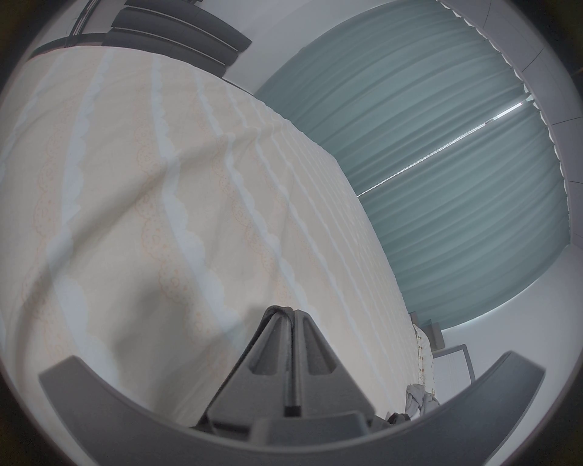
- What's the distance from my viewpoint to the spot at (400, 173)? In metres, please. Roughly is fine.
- Estimated at 1.07 m.
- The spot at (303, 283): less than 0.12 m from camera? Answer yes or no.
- No
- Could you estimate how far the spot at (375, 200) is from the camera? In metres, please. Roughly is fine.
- Its depth is about 1.20 m.
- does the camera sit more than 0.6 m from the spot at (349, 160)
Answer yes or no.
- Yes
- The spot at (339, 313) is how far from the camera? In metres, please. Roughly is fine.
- The camera is 0.19 m from the spot at (339, 313).
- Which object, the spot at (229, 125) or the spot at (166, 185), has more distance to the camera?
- The spot at (229, 125) lies farther out.
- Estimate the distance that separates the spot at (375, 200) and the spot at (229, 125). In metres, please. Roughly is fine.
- I get 1.29 m.
